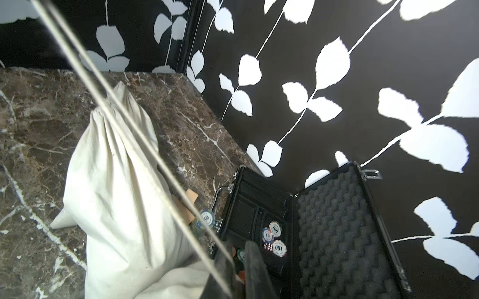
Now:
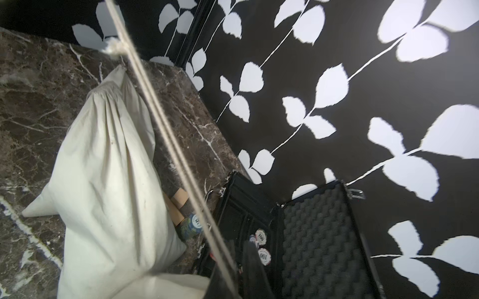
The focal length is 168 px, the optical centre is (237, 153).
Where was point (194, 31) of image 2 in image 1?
[189, 35]
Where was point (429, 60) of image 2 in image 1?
[438, 13]
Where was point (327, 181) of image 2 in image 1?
[339, 164]
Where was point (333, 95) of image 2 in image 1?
[335, 72]
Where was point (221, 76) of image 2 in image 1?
[220, 74]
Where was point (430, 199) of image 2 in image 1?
[460, 171]
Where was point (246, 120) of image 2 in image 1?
[249, 114]
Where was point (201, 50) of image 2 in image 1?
[198, 52]
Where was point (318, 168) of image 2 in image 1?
[328, 152]
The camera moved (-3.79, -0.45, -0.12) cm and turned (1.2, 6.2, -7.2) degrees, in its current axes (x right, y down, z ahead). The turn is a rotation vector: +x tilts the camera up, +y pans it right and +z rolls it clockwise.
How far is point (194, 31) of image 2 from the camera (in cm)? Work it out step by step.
In image 1: (189, 35)
Lens distortion: small, but non-square pixels can throw off triangulation
Depth ≈ 65.3 cm
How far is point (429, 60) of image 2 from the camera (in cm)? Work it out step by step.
In image 1: (438, 13)
Lens distortion: small, but non-square pixels can throw off triangulation
Depth ≈ 33.2 cm
